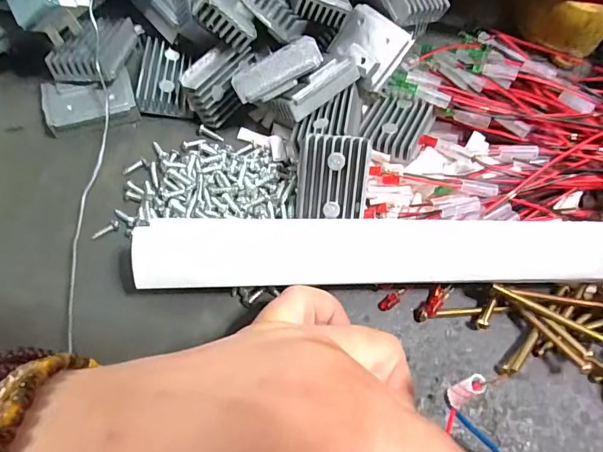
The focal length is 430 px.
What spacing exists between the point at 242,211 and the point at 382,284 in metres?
0.08

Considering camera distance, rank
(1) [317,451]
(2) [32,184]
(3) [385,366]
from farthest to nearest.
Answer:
(2) [32,184]
(3) [385,366]
(1) [317,451]

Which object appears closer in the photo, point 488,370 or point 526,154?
point 488,370

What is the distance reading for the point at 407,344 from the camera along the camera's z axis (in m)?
0.20

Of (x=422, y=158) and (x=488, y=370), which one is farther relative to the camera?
(x=422, y=158)

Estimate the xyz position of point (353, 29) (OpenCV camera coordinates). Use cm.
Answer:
(2.9, -10.9, 24.0)

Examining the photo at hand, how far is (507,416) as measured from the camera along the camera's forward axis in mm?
189

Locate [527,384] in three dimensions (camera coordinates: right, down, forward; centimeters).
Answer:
(10.2, 7.1, 19.5)

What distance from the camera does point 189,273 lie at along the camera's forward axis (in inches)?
7.56

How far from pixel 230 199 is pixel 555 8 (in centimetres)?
23.1

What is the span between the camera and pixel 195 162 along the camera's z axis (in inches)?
9.03

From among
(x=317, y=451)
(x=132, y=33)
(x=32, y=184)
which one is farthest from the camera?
(x=132, y=33)

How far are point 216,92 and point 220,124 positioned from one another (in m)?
0.02

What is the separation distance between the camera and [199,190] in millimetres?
221

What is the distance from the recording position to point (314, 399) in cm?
10.1

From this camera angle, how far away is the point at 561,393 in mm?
193

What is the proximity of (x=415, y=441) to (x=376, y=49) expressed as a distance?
193 millimetres

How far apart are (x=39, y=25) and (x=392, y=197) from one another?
0.647 ft

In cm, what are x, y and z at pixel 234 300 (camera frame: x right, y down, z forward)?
(-3.1, 3.4, 20.1)

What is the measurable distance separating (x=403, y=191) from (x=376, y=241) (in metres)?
0.03

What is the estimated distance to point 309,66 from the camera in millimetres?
211

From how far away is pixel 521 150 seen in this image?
8.81 inches

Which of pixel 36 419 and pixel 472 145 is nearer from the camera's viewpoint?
pixel 36 419
